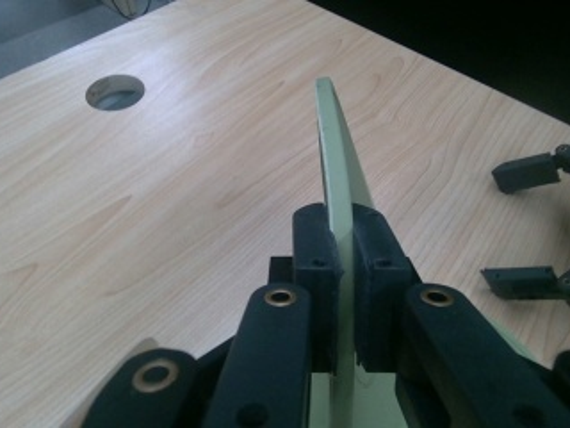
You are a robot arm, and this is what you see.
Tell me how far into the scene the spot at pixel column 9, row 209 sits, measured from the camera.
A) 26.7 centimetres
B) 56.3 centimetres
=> A
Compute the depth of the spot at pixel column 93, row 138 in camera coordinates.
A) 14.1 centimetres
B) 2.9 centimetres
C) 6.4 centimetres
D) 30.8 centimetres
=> D
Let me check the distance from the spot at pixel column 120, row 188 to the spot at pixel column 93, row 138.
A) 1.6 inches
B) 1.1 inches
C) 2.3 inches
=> C
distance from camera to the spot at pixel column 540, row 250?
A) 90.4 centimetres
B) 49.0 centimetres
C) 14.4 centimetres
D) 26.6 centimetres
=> D
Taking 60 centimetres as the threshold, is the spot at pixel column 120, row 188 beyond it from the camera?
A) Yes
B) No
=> B
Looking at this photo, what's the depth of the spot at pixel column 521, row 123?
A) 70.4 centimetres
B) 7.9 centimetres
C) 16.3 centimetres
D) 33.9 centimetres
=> D
